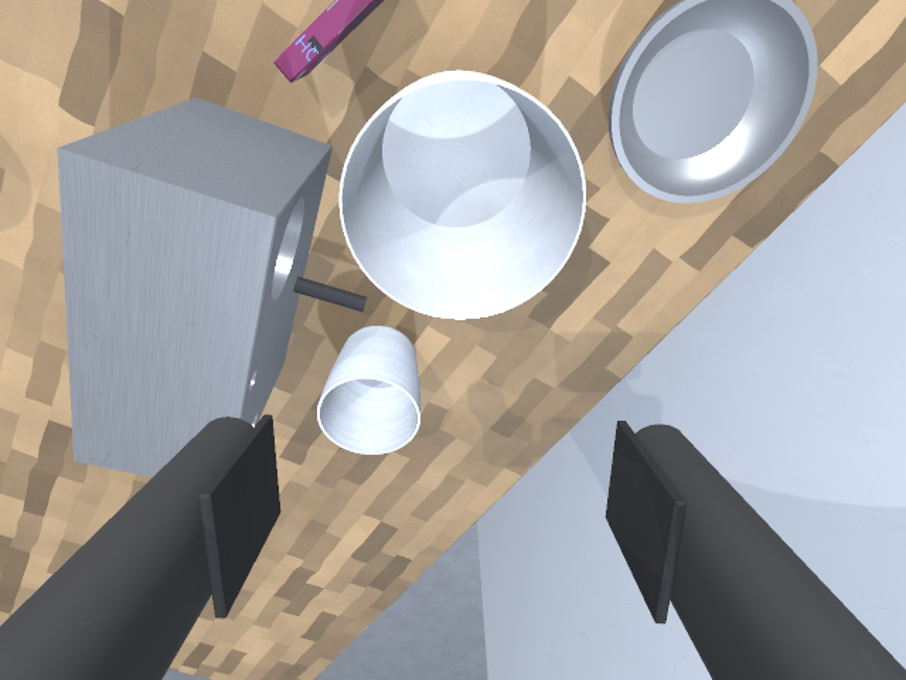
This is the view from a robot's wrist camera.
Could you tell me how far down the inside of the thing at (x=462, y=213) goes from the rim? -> around 3.2 inches
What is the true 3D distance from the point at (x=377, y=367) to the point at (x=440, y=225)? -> around 3.1 inches
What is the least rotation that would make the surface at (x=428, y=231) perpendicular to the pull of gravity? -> around 84 degrees
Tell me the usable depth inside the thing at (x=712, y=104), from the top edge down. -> around 0.8 inches
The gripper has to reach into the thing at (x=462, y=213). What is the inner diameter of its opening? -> around 3.3 inches
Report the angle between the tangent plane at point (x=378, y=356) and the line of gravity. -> around 4 degrees
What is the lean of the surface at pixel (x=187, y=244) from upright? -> around 90 degrees
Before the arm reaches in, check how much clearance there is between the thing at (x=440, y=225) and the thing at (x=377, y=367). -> around 2.4 inches
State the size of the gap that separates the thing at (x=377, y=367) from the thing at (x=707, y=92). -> around 5.7 inches
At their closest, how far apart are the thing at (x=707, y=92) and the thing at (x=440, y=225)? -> around 1.2 inches
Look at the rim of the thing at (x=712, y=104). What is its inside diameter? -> around 3.1 inches
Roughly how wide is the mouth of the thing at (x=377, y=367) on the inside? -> around 2.0 inches
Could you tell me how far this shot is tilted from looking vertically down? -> around 33 degrees
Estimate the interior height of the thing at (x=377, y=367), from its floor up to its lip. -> around 2.0 inches
